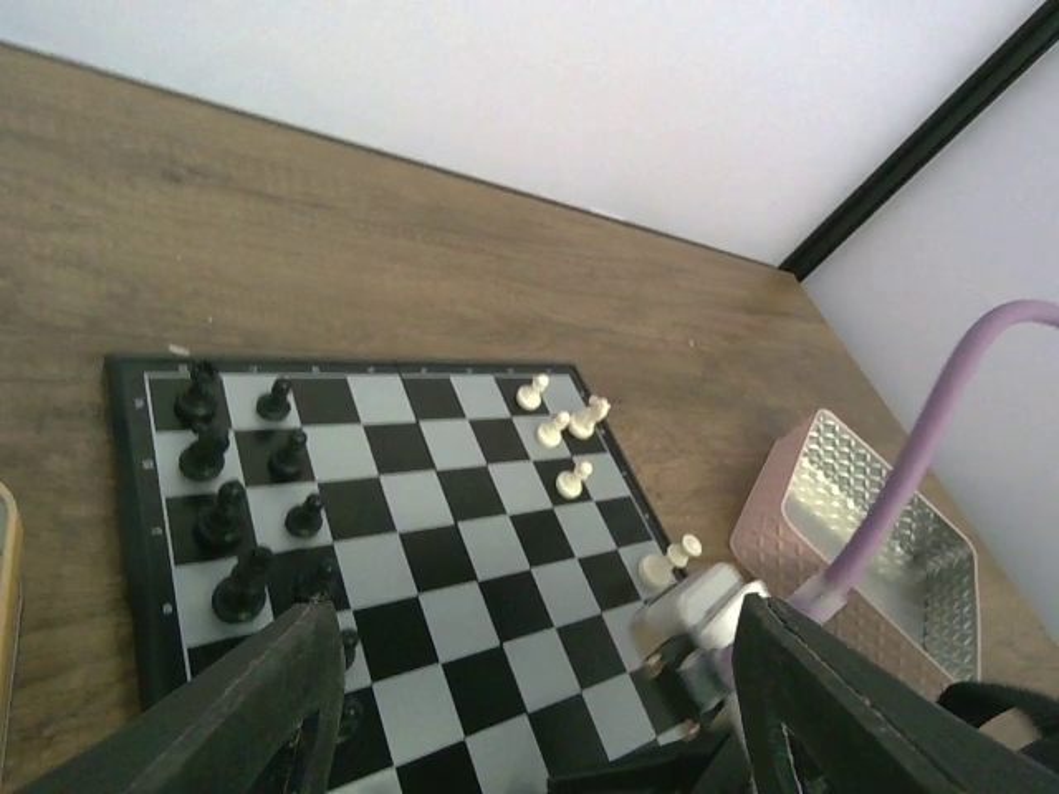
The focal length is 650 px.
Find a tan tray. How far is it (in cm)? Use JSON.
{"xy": [773, 538], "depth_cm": 42.7}
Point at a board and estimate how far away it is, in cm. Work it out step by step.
Location: (490, 594)
Edges: (125, 572), (635, 578)
Apparent size = √((635 − 125)² + (578 − 572)²) = 510 px
True size ≈ 24.6 cm
Depth = focal length × true size ÷ apparent size = 650 × 24.6 ÷ 510 = 31.4 cm
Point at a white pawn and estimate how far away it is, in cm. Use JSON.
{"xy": [571, 480], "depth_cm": 37.7}
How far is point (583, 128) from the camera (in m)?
0.621
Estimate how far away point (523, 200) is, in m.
0.613
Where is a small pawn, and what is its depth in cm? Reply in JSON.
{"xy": [550, 430], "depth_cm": 39.7}
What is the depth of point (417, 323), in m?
0.431
